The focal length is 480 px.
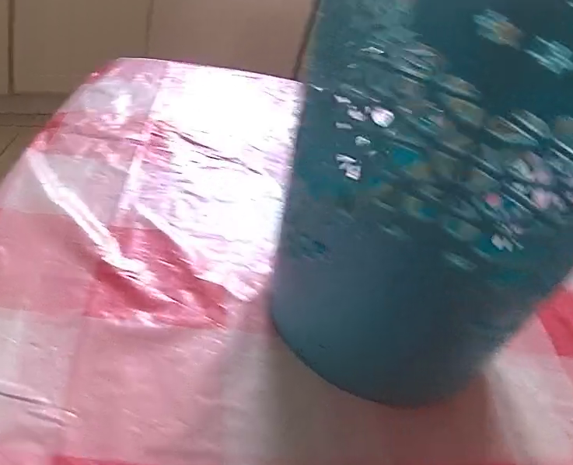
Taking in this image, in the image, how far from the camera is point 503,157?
0.099 metres

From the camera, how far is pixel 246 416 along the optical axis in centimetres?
14.7

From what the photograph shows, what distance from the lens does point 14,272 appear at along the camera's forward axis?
0.173 meters

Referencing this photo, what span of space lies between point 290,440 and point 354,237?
68 millimetres

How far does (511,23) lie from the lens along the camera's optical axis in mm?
83

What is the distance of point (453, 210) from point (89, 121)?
24.1 centimetres

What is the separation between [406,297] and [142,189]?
151 millimetres

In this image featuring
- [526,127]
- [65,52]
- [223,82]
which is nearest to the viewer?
[526,127]

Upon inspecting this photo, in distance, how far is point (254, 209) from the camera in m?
0.244

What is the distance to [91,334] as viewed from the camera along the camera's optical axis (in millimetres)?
159

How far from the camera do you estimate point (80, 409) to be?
134mm

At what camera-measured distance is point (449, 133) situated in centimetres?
10.3

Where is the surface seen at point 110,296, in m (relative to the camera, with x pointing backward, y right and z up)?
(-0.176, -0.068, -0.022)

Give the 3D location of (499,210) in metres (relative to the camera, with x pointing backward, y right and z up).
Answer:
(-0.108, 0.051, 0.007)

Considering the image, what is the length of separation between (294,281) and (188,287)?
0.048m

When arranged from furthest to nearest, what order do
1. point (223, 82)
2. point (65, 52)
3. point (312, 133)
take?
point (65, 52) > point (223, 82) > point (312, 133)

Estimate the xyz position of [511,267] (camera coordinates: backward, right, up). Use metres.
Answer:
(-0.119, 0.061, -0.007)

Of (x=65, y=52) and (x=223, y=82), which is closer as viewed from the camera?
(x=223, y=82)

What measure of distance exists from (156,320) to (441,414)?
11.3 centimetres

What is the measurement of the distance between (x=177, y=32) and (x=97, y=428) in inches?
43.01

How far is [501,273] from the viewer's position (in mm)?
122

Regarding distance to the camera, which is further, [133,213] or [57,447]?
[133,213]

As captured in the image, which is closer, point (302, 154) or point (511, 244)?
point (511, 244)
